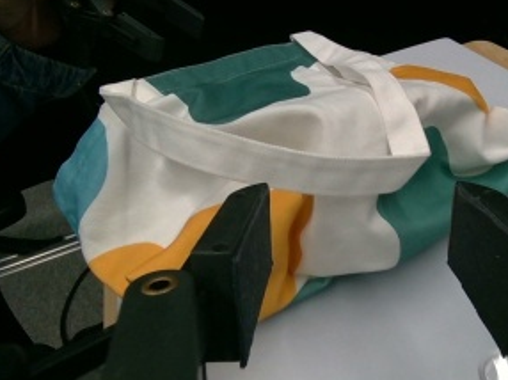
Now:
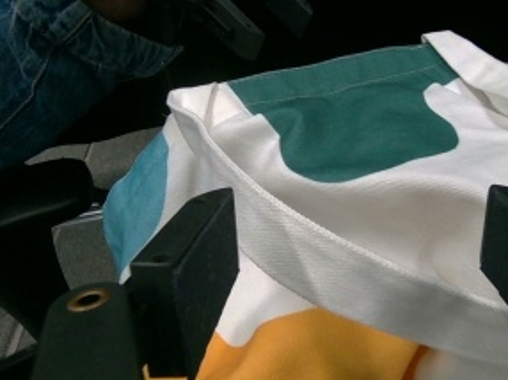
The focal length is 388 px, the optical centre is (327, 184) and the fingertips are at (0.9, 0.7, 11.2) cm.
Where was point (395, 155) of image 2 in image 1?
[265, 102]
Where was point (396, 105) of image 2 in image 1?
[271, 80]
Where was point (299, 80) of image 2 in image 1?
[200, 73]
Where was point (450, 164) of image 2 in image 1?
[299, 100]
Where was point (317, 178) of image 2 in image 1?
[216, 122]
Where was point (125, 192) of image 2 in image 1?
[72, 168]
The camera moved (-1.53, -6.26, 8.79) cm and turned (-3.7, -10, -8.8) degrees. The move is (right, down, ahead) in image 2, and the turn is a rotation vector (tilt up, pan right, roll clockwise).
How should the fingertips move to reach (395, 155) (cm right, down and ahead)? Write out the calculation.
Same point in image 1: (265, 102)
Lens distortion: small
Without the rotation = (265, 102) rotated by (3.7, 10, 8.8) degrees = (348, 73)
Shift in y = 73 - 155 = -82 px
Pixels from centre = 73 - 184 = -111 px
Depth = (focal length * move down - pixels from centre * move ahead) / shift = (388 * (-6.26) - (-111) * 8.79) / (-82) = (-2428.88 - (-975.69)) / (-82) = -1453.19 / (-82) = 17.7 cm
Right of the camera = (x - centre x) * depth / focal length = (395 - 327) * 17.7 / 388 = 3.1 cm
Down from the camera = (y - centre y) * depth / focal length = (155 - 184) * 17.7 / 388 = -1.3 cm
From the fingertips = (right, down, depth) - fingertips = (3.1, -1.3, 17.7) - (0.9, 0.7, 11.2) = (2.2, -2.0, 6.5) cm
Between the fingers? no
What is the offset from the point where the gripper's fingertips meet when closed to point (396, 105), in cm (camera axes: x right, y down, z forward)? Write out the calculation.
Same point in image 1: (271, 80)
Lens distortion: small
Without the rotation = (271, 80) rotated by (3.7, 10, 8.8) degrees = (357, 51)
Shift in y = 51 - 105 = -54 px
Pixels from centre = 51 - 184 = -133 px
Depth = (focal length * move down - pixels from centre * move ahead) / shift = (388 * (-6.26) - (-133) * 8.79) / (-54) = (-2428.88 - (-1169.07)) / (-54) = -1259.81 / (-54) = 23.3 cm
Right of the camera = (x - centre x) * depth / focal length = (396 - 327) * 23.3 / 388 = 4.1 cm
Down from the camera = (y - centre y) * depth / focal length = (105 - 184) * 23.3 / 388 = -4.7 cm
From the fingertips = (right, down, depth) - fingertips = (4.1, -4.7, 23.3) - (0.9, 0.7, 11.2) = (3.2, -5.4, 12.1) cm
Between the fingers? no
